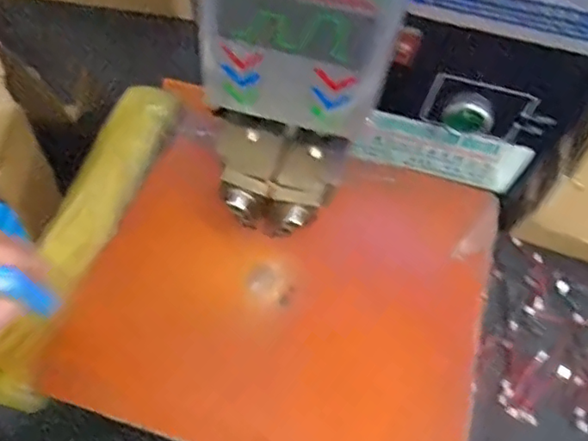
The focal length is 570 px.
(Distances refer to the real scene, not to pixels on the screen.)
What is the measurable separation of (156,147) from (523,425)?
322 millimetres

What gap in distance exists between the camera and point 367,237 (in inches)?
13.40

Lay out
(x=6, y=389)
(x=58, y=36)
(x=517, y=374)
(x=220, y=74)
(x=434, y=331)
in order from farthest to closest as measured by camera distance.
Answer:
(x=58, y=36) > (x=517, y=374) > (x=434, y=331) > (x=6, y=389) > (x=220, y=74)

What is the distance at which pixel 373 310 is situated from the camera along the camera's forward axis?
1.091 ft

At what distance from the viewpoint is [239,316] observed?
33.1 centimetres

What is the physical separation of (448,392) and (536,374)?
0.154 meters

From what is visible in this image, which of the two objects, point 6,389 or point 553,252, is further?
point 553,252

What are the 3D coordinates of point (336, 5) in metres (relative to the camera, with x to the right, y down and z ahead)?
(0.014, -0.069, 0.186)

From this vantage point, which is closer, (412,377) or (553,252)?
(412,377)

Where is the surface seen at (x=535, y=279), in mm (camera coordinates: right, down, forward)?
(193, 47, 469)

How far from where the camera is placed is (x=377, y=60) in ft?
0.658

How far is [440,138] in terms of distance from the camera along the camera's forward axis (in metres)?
0.405

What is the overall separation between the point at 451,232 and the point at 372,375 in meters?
0.100

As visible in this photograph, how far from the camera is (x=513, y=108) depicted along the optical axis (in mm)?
370

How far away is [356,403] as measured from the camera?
31.6 cm

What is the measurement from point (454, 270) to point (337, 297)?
0.072 m

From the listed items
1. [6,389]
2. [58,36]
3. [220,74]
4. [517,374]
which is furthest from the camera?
[58,36]

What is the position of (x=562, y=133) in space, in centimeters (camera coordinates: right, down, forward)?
(17.1, -5.6, 37.4)

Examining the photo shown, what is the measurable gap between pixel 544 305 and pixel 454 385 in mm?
181

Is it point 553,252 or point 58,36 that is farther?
point 58,36

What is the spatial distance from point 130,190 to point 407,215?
173mm

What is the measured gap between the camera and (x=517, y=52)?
0.338 metres

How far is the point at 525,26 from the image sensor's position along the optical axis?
0.314 m
